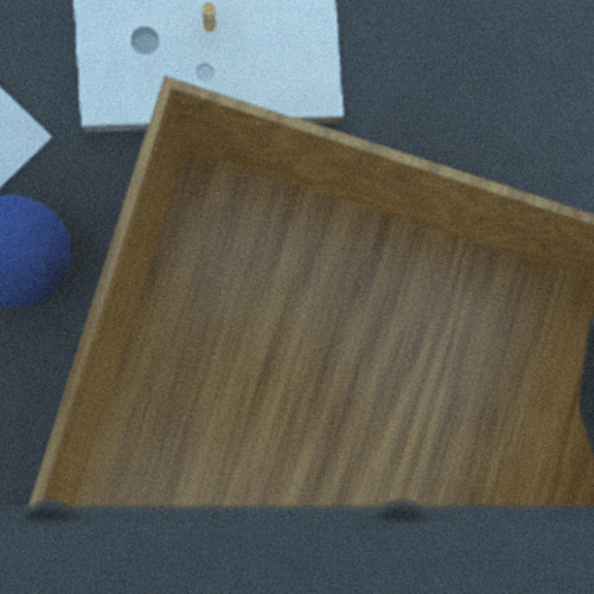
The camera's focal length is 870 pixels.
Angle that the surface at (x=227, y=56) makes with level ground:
0°
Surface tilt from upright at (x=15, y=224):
61°
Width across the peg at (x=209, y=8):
0.2 inches
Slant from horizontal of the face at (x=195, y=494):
0°
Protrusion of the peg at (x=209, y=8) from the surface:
0.7 inches
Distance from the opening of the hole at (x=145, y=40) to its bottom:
0.3 inches
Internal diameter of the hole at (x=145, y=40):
0.4 inches
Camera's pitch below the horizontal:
85°
